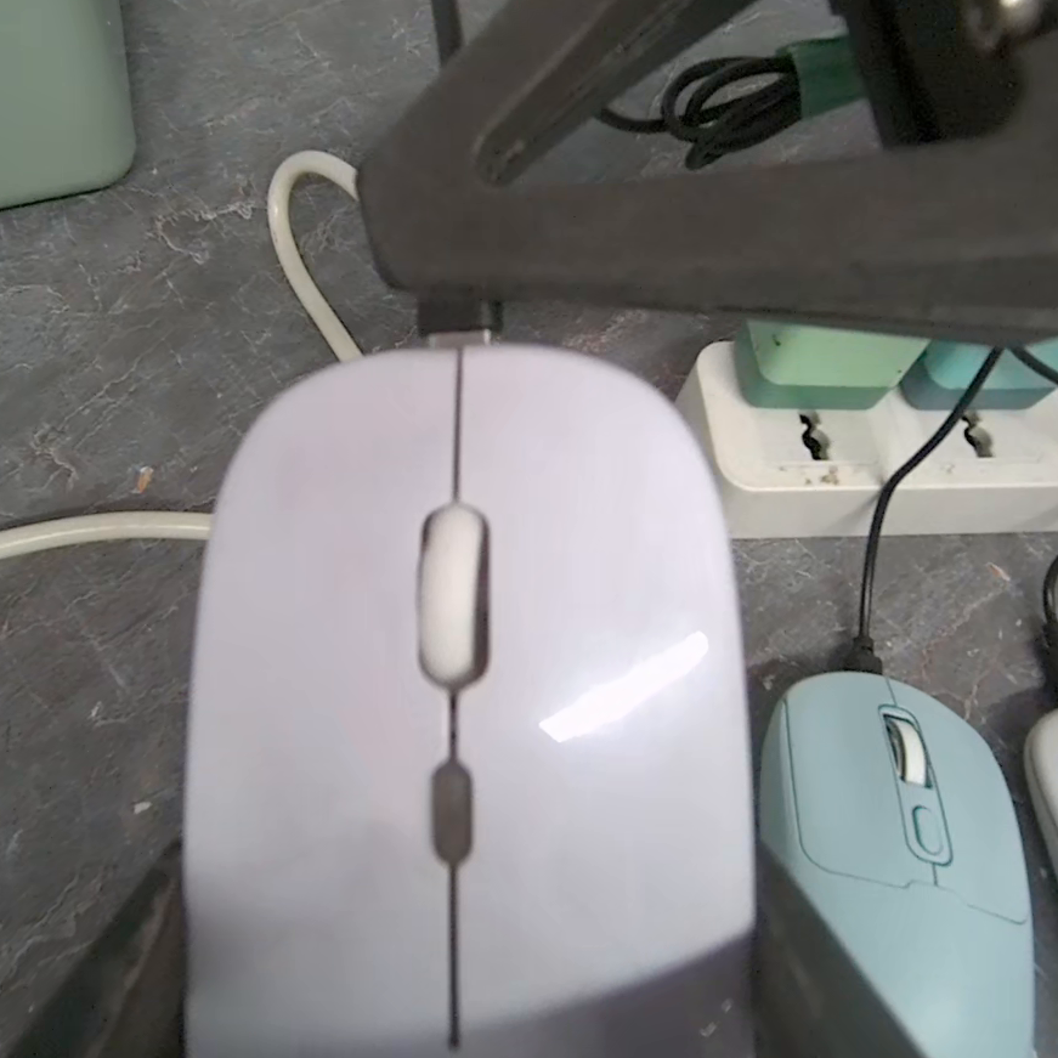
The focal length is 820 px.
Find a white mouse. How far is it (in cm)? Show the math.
Pixel: (470, 832)
Opposite edges: (187, 769), (750, 769)
Size in the image = 750 - 187 = 563 px
Real size ≈ 5.5 cm
Distance from the camera = focal length · real size / size in the image = 820 · 5.5 / 563 = 8.0 cm
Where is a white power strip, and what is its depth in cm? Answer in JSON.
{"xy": [1022, 473], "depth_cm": 23.5}
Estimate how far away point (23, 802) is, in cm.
20.8
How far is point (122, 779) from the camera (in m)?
0.21
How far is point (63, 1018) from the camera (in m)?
0.07
